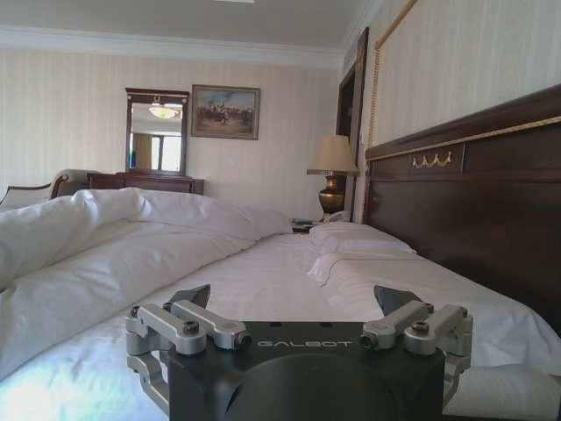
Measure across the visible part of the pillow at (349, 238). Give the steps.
Actual size: about 47.4 cm
Edge pixels: (310, 239), (394, 237)
Size in the image = sqrt((394 - 310)^2 + (239 - 237)^2) = 84 px
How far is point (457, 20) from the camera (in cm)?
138.4
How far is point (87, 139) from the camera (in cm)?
407.3
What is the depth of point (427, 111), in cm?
160.6
